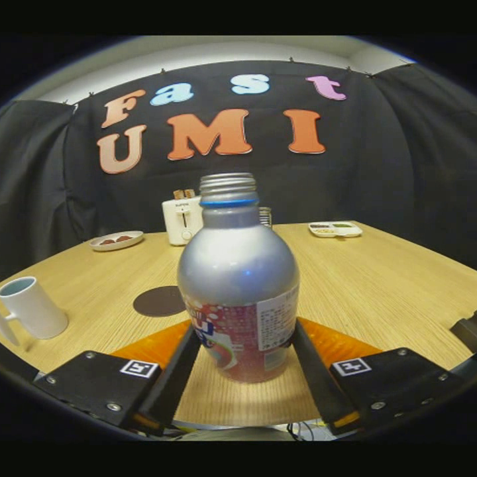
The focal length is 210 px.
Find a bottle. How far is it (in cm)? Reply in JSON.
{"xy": [238, 297], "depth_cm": 9.7}
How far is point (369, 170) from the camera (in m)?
0.762
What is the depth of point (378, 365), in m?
0.063
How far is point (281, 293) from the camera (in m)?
0.103
